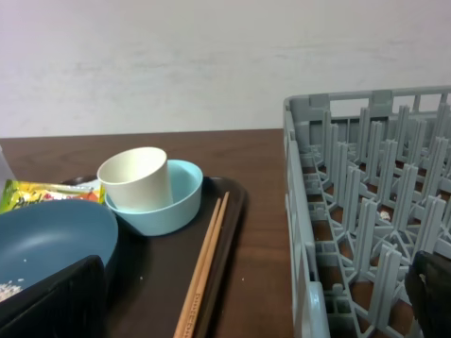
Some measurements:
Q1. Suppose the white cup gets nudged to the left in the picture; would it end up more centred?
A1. no

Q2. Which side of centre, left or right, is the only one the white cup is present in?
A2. left

